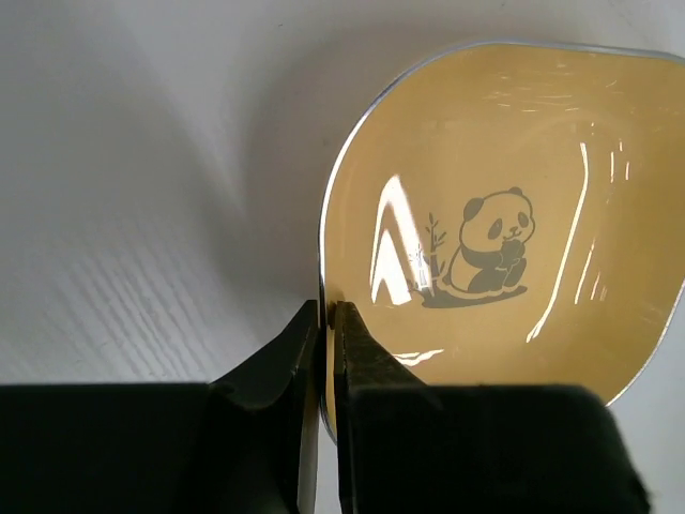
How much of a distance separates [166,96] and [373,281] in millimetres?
86

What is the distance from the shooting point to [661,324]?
0.553 feet

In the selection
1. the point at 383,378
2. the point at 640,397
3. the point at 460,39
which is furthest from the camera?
the point at 640,397

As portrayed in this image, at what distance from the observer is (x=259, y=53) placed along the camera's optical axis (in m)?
0.115

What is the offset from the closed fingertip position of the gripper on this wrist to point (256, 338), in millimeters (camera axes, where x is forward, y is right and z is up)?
(1, -26, -11)

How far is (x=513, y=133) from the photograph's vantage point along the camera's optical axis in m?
0.143

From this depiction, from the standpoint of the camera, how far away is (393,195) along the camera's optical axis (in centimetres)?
14.0

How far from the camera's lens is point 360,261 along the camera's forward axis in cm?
14.5

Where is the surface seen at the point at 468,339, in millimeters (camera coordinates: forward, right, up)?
(172, 50, -31)

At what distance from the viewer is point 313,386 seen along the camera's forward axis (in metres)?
0.098

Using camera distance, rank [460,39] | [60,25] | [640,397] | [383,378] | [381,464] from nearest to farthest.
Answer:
[381,464]
[383,378]
[60,25]
[460,39]
[640,397]

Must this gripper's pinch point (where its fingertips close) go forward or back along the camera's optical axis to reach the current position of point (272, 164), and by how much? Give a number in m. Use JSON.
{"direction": "back", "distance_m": 0.021}

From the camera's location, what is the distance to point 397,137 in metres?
0.133

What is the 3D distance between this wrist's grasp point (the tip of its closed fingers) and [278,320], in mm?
19

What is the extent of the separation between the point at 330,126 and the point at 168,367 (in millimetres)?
99

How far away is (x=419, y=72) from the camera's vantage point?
128mm

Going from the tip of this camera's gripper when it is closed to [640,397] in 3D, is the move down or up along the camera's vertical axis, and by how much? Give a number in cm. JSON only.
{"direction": "down", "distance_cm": 6.0}

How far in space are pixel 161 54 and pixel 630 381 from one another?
0.210 meters

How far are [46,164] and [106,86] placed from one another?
0.088 ft

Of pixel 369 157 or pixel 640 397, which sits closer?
pixel 369 157

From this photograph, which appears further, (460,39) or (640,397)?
(640,397)

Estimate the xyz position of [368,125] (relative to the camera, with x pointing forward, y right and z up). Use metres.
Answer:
(0.129, 0.007, 0.042)

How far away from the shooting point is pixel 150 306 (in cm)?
13.5

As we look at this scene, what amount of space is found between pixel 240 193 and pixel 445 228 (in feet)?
0.236

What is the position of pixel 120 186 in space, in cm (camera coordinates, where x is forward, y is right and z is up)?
(11.9, -6.4, 2.2)

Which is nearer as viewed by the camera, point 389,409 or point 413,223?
point 389,409

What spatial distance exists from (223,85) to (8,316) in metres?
0.094
